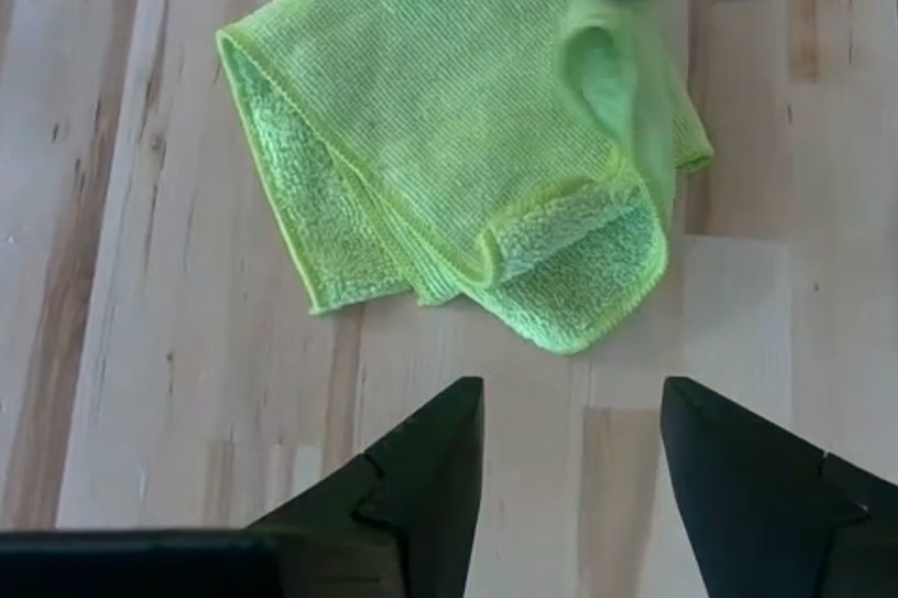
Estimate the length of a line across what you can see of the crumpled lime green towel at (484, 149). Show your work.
Physical size ≈ 16.9 cm
Endpoints: (274, 213), (686, 89)
Apparent size = √((686 − 274)² + (213 − 89)²) = 430 px
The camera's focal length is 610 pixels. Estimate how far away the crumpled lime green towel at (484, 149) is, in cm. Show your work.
Distance from the camera = focal length × physical size ÷ apparent size = 610 × 16.9 ÷ 430 = 24.0 cm
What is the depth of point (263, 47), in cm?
21.5
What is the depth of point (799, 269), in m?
0.246
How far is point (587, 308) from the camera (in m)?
0.226
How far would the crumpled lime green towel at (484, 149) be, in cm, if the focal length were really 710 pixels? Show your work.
Distance from the camera = focal length × physical size ÷ apparent size = 710 × 16.9 ÷ 430 = 27.9 cm
